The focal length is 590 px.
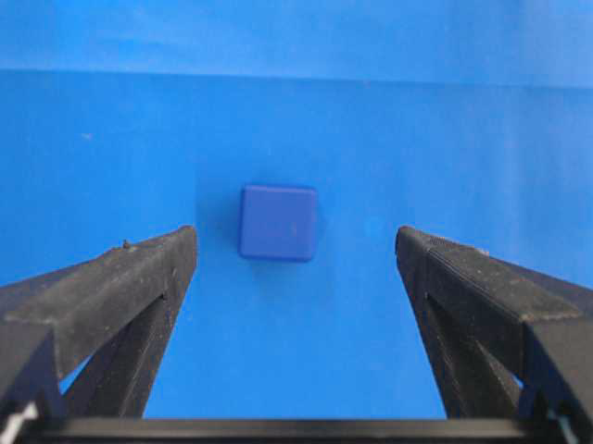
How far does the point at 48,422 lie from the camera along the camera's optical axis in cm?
8.8

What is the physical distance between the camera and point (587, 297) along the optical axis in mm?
101

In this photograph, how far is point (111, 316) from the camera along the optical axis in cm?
11.0

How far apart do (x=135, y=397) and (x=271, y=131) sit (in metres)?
0.25

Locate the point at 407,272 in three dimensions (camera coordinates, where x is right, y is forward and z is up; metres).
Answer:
(0.032, 0.155, -0.014)

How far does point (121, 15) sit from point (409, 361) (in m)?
0.27

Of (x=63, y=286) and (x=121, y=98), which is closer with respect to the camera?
(x=63, y=286)

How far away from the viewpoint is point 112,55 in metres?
0.35

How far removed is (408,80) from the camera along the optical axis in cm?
35.5

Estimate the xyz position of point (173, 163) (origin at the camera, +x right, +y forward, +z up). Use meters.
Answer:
(-0.067, 0.352, 0.033)

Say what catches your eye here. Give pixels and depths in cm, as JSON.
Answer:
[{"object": "blue block", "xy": [277, 224], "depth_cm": 31.0}]

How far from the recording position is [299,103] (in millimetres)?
355

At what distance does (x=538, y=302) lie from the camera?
10.0 centimetres

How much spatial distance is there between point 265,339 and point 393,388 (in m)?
0.08

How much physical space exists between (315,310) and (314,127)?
0.11 metres

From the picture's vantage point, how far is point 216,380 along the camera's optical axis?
350 mm
